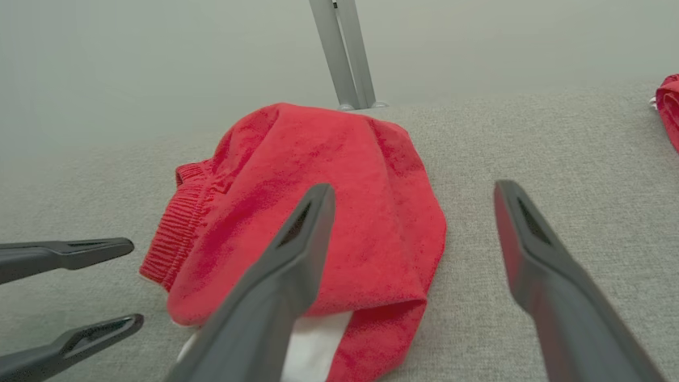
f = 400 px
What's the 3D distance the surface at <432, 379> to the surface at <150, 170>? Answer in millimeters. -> Around 352 millimeters.
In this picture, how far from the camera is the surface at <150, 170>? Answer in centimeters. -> Around 42.7 centimeters.
